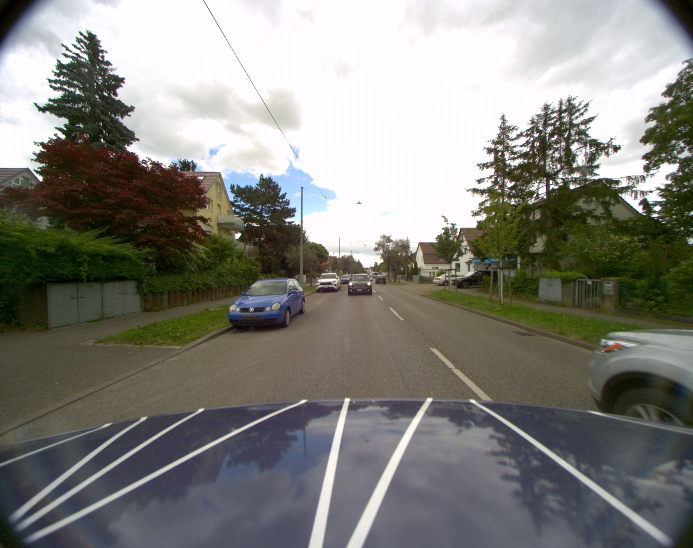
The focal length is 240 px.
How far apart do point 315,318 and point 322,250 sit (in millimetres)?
45378

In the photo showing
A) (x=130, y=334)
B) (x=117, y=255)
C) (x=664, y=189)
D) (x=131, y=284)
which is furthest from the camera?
(x=664, y=189)

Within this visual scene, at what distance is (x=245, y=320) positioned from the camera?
6.57m

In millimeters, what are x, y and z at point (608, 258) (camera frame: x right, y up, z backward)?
(10947, 765, -10238)

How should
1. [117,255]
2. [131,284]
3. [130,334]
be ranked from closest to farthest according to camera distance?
[130,334] < [117,255] < [131,284]

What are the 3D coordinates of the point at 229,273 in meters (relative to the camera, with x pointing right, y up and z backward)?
(-7.87, 0.20, -16.19)

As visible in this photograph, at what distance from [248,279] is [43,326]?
11913 millimetres

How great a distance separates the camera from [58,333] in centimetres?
665

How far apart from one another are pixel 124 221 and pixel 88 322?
3.78m

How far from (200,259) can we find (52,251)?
34.9 ft

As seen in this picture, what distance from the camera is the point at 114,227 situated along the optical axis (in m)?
9.25

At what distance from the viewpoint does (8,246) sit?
5.73 metres

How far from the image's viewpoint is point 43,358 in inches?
193

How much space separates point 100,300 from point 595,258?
19.0m

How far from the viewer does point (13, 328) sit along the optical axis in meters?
6.37

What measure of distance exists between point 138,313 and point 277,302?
612 centimetres

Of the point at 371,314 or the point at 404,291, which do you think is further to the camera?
the point at 404,291

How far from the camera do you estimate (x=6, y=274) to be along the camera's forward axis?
583 centimetres

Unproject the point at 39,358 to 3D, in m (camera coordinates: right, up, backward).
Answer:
(-6.15, -1.63, -4.85)

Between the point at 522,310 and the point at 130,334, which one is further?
the point at 522,310

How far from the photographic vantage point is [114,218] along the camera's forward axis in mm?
9294

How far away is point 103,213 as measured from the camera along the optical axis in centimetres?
913

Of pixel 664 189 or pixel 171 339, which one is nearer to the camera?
pixel 171 339
